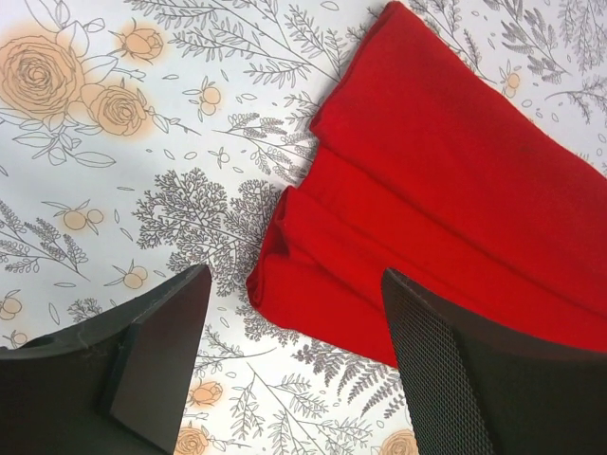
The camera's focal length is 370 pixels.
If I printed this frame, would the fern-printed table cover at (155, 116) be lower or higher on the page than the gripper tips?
Higher.

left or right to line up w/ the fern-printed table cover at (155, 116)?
Left.

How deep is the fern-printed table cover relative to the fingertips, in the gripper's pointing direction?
0.104 metres.

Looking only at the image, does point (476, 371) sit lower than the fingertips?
Yes.

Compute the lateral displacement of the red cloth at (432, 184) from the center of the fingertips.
0.098 metres to the right.

